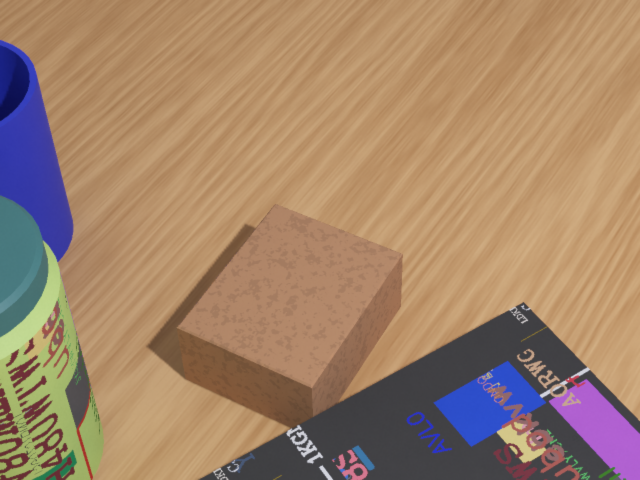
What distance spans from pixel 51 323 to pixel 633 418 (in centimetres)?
23.9

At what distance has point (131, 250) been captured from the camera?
624 millimetres

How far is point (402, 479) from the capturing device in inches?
19.88

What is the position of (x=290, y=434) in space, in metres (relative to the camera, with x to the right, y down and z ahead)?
(-0.012, 0.080, 0.520)

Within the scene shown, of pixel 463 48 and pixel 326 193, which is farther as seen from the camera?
pixel 463 48

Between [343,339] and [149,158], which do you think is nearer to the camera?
[343,339]

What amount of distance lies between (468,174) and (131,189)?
17.4cm

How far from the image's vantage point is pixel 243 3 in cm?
75.3

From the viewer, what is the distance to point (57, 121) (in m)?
0.688

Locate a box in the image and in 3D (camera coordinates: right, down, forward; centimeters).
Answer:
(291, 317), at (-1.2, 3.3, 54.3)

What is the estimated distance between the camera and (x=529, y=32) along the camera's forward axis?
2.391 ft

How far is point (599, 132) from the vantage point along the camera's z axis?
672 millimetres

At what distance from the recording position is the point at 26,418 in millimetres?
469

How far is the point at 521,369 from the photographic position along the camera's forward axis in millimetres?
539

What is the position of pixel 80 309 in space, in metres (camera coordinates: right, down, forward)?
(-0.113, 0.033, 0.599)

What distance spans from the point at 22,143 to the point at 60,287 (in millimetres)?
117

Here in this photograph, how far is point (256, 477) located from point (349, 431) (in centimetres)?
4.3
